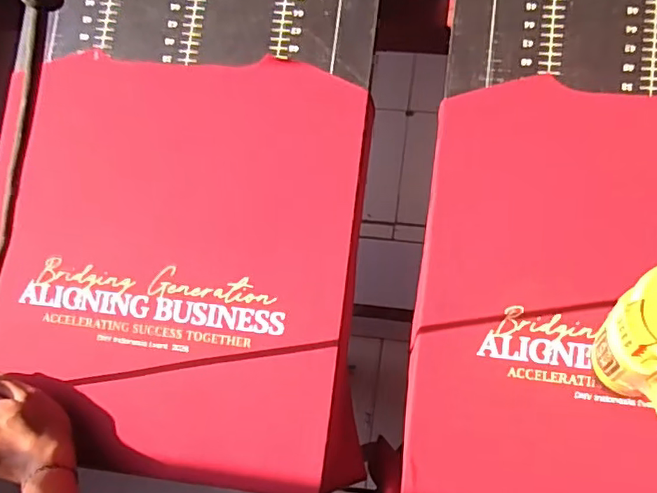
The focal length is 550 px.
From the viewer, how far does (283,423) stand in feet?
1.754

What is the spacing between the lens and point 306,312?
549 millimetres

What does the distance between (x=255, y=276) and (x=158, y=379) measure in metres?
0.147

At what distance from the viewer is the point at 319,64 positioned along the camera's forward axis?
61.1 centimetres

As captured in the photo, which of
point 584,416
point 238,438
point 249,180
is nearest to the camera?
point 584,416

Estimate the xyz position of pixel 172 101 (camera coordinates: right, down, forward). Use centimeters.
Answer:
(-16.8, -15.4, 63.2)

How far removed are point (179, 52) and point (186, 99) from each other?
0.053 m

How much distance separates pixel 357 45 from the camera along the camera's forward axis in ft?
2.001

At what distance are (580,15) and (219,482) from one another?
23.62 inches

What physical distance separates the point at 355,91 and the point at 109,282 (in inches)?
12.91

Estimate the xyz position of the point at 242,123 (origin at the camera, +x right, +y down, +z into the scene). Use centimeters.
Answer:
(-9.0, -12.9, 61.8)

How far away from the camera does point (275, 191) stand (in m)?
0.595

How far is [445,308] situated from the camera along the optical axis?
53.1cm

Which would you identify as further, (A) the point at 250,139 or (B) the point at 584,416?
(A) the point at 250,139

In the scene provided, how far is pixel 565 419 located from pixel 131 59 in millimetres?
592

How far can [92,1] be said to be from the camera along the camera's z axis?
0.678 m

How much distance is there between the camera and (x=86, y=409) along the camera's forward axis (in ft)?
1.845

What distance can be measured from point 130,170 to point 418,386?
15.21 inches

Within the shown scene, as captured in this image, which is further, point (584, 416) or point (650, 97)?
point (650, 97)

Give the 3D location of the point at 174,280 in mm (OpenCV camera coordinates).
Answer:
(-159, 38, 581)

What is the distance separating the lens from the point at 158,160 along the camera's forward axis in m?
0.620

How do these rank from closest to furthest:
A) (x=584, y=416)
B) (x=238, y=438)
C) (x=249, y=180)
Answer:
(x=584, y=416), (x=238, y=438), (x=249, y=180)

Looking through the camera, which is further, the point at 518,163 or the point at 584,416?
the point at 518,163
